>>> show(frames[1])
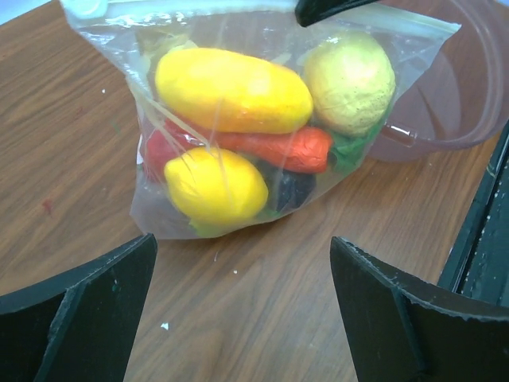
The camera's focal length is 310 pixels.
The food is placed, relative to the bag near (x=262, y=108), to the right in this shot.
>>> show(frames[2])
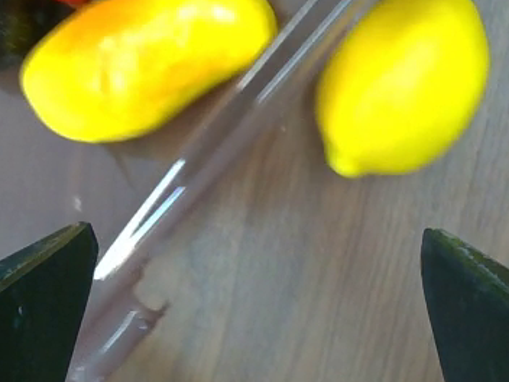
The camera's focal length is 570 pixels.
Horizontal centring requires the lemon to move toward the left.
